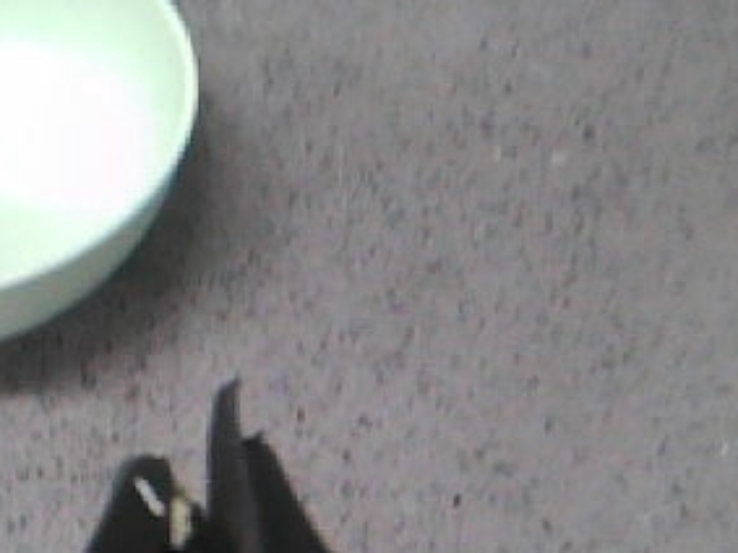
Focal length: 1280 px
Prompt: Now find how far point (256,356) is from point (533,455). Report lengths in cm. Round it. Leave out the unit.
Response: 7

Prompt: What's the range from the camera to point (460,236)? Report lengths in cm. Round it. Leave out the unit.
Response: 36

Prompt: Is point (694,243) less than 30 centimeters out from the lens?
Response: Nope

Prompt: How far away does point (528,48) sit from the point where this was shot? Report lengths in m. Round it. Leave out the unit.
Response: 0.41

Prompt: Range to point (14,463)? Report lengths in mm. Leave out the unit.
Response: 296

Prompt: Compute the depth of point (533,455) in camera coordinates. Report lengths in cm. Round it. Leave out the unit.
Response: 32

